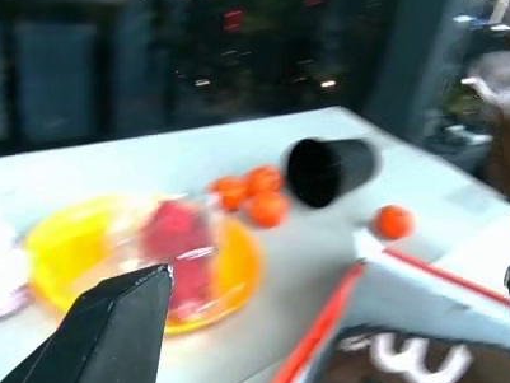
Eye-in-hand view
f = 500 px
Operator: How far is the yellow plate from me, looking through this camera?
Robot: 41.5 centimeters
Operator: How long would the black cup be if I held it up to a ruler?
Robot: 11.0 centimeters
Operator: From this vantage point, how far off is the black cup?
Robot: 61.4 centimeters
